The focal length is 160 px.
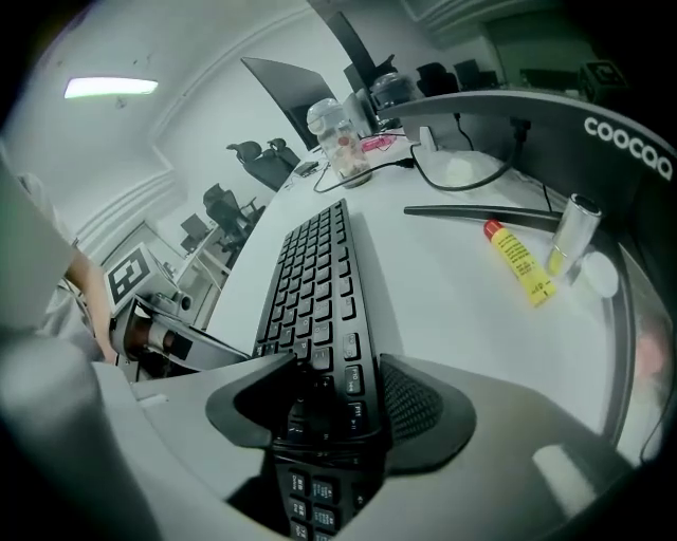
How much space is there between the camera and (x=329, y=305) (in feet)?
0.426

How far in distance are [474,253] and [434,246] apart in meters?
0.037

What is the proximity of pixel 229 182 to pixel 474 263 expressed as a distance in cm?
348.1

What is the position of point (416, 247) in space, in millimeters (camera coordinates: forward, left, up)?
(149, -78, 27)

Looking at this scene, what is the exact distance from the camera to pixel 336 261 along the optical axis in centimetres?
14.9

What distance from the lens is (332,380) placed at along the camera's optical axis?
0.099 meters

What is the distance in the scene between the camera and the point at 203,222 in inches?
95.30

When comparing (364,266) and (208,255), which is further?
(208,255)

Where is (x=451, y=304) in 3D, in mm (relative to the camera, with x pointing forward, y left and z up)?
(102, -83, -22)

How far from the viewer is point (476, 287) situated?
0.098 metres

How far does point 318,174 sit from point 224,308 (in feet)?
1.900

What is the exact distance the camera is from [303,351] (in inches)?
4.71

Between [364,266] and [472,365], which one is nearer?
[472,365]

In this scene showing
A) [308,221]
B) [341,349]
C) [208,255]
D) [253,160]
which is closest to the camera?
[341,349]

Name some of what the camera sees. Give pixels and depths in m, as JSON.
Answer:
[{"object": "keyboard", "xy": [312, 285], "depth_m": 0.149}]

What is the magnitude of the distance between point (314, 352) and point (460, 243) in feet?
0.521

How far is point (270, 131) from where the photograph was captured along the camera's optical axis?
191.9cm

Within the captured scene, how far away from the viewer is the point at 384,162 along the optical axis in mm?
348
